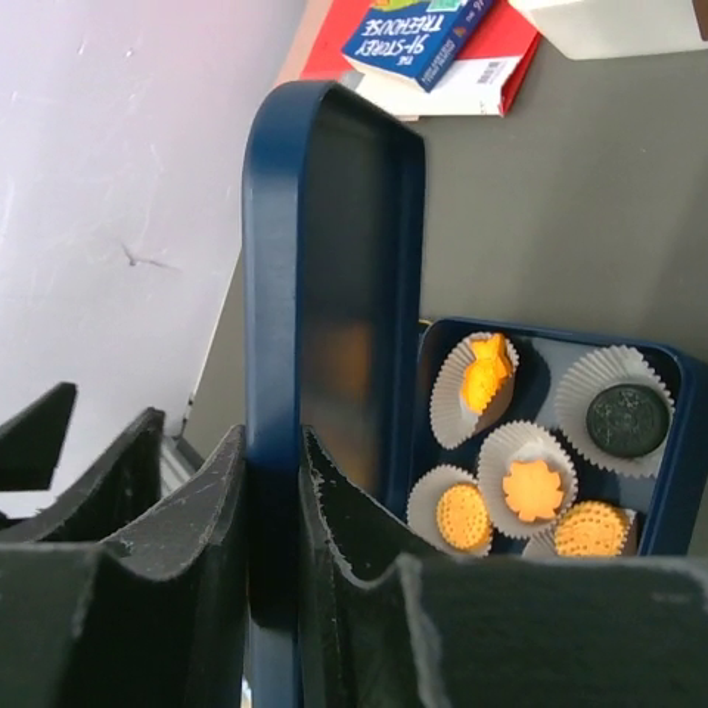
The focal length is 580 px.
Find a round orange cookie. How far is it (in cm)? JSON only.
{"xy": [592, 530], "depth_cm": 35.5}
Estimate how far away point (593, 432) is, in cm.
36.8
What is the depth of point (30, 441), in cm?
38.2
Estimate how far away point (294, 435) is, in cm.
11.2
